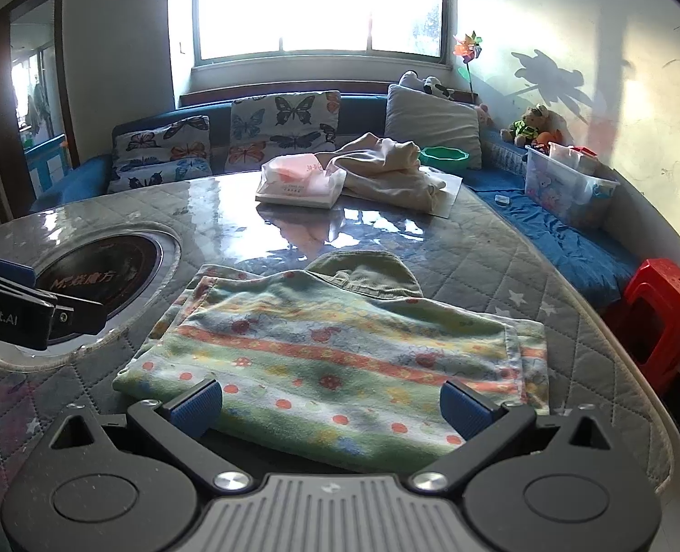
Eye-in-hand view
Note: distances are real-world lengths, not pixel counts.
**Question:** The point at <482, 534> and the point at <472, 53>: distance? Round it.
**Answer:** approximately 243 cm

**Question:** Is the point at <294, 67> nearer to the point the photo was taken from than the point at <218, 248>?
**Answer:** no

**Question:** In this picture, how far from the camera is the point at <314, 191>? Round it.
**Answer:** approximately 46 cm

